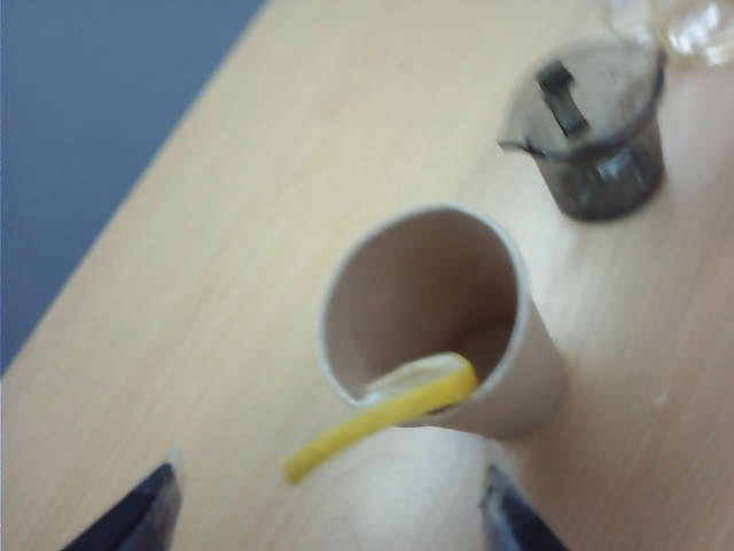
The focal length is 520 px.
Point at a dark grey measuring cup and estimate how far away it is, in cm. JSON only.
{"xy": [582, 111], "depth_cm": 24.3}
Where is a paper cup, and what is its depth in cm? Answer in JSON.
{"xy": [434, 281], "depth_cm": 21.2}
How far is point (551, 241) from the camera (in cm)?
25.4
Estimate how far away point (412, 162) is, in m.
0.325
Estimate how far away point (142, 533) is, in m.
0.082
